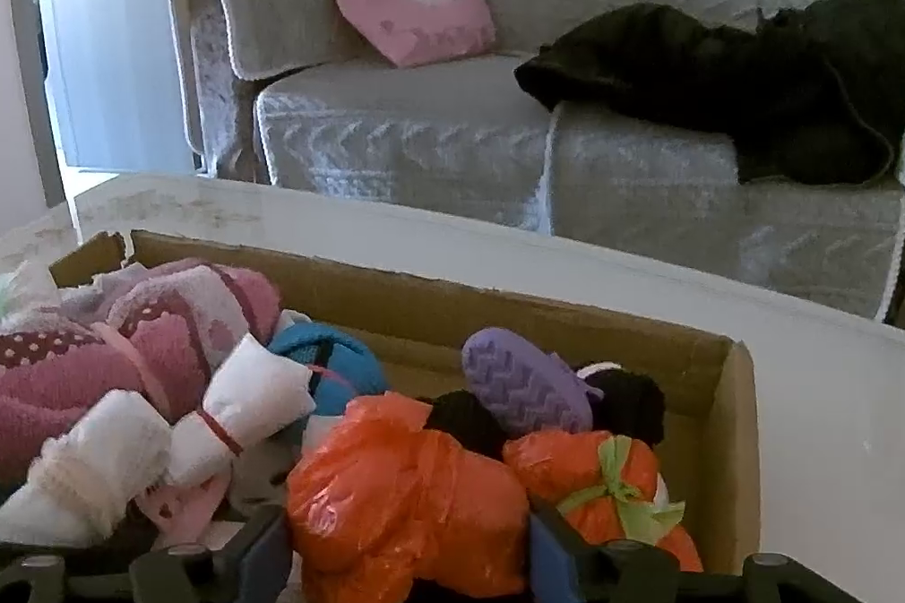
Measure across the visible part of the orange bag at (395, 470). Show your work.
Real size ≈ 4.2 cm
Edge pixels: (375, 396), (424, 577)
Size in the image = √((424 - 375)² + (577 - 396)²) = 188 px
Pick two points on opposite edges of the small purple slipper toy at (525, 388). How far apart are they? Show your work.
Real size ≈ 2.6 cm
Edge pixels: (498, 421), (553, 355)
Size in the image = √((553 - 498)² + (421 - 355)²) = 86 px
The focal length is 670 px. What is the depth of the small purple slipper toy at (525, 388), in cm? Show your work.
Distance = focal length × real size / size in the image = 670 × 2.6 / 86 = 20.3 cm
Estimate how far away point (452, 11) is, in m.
1.35
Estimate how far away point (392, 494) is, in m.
0.14
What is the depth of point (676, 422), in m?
0.26
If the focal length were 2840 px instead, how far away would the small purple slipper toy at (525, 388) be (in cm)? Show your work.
Distance = focal length × real size / size in the image = 2840 × 2.6 / 86 = 85.9 cm
